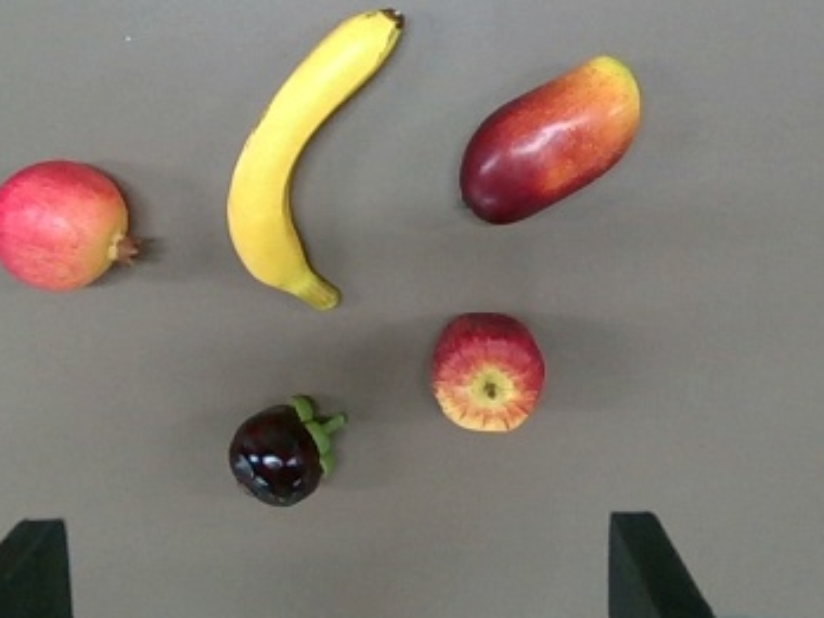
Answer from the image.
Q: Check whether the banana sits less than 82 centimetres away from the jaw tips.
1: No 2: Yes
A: 2
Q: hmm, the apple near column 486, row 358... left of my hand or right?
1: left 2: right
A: 2
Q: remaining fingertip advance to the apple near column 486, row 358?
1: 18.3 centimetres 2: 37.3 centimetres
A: 2
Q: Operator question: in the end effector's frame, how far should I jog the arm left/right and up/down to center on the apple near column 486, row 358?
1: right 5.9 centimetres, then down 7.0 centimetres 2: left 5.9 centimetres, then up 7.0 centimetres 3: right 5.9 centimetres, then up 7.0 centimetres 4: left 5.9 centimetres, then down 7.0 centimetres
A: 1
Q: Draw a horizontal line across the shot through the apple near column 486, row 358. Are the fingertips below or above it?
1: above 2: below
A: 2
